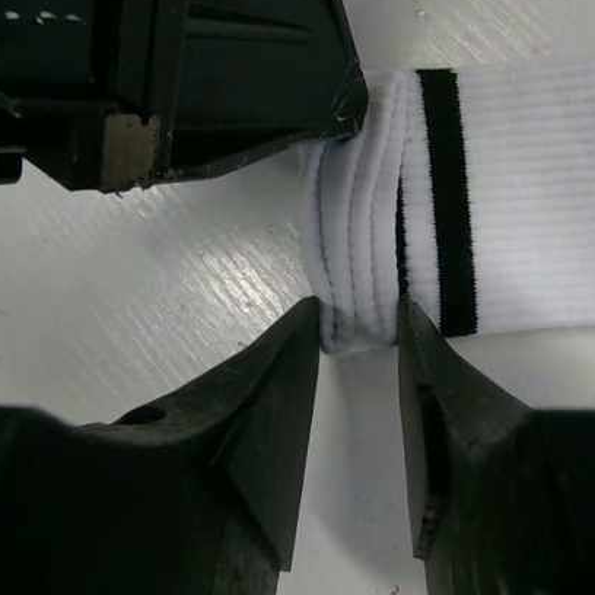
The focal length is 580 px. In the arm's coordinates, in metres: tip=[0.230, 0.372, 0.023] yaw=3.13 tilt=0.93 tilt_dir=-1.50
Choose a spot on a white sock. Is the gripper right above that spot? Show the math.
White sock: pixel (586, 188)
Going straight down, the gripper lands at: (358, 314)
Gap right in the picture ≈ 0.061 m
Gap up in the picture ≈ 0.034 m
Picture right, in the arm's axes = (cos(yaw), sin(yaw)) = (cos(3.13), sin(3.13)) = (-1.000, 0.012)
Picture up, in the arm's axes = (-sin(yaw), cos(yaw)) = (-0.012, -1.000)
Move = gap right × picture right + gap up × picture up = 0.061 × (-1.000, 0.012) + 0.034 × (-0.012, -1.000) = (-0.061, -0.033) m
Goal = tip + move = (0.230, 0.372) + (-0.061, -0.033) = (0.169, 0.339) m
Length of the move = √((-0.061)² + (-0.033)²) = 0.069 m
Lined up (within 0.02 m)? 0.069 ≥ 0.02, so no
